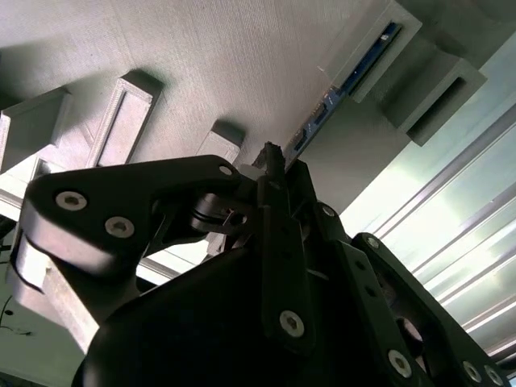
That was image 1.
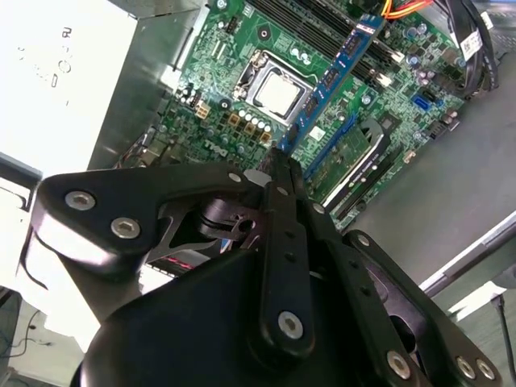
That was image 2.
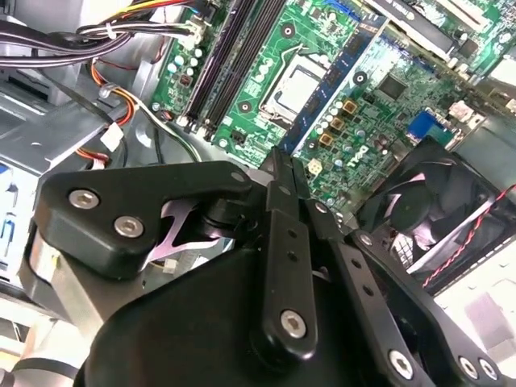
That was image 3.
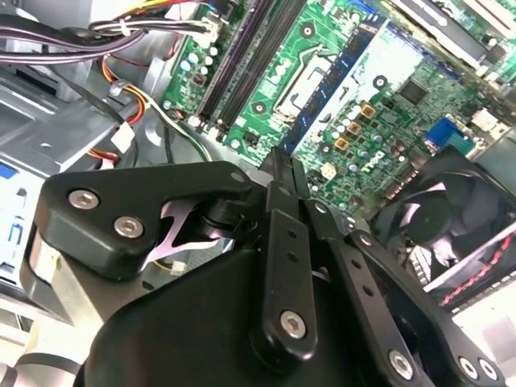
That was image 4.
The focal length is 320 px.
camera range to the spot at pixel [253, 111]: 29.4 cm
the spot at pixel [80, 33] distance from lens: 20.7 cm
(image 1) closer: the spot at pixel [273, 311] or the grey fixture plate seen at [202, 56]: The spot at pixel [273, 311]
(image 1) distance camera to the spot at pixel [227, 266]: 8.2 cm
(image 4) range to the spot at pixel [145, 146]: 33.5 cm
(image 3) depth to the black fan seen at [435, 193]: 22.2 cm
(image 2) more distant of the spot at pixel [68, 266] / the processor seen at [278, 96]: The processor seen at [278, 96]
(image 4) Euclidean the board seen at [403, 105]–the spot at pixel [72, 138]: 26.3 cm
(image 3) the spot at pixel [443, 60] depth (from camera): 20.6 cm
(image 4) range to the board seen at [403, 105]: 28.0 cm
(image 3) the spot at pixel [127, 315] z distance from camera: 6.0 cm
